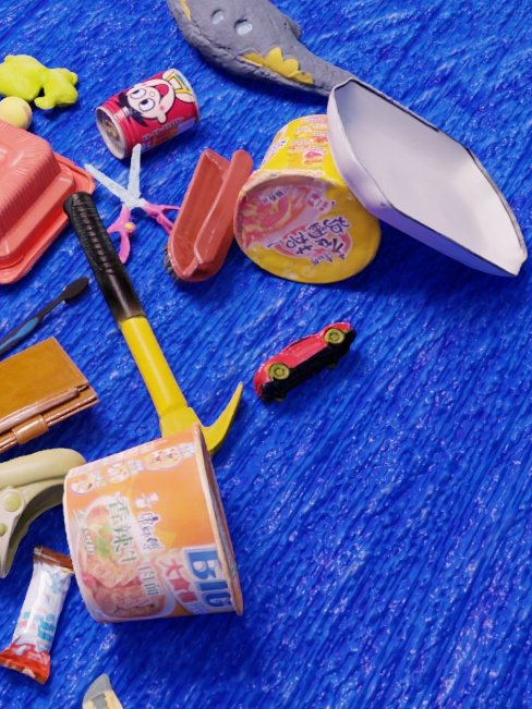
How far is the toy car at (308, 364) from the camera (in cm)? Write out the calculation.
Opposite edges: (255, 391), (353, 329)
Actual size across the view ≈ 10.5 cm
Size in pixels = √((353 - 255)² + (391 - 329)²) = 116 px
Focal length ≈ 1000 px
Depth = focal length · actual size / size in pixels = 1000 · 10.5 / 116 = 90.5 cm
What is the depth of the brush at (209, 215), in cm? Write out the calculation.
Opposite edges: (237, 150), (190, 282)
Actual size across the view ≈ 13.6 cm
Size in pixels = √((237 - 190)² + (282 - 150)²) = 140 px
Depth = focal length · actual size / size in pixels = 1000 · 13.6 / 140 = 97.1 cm
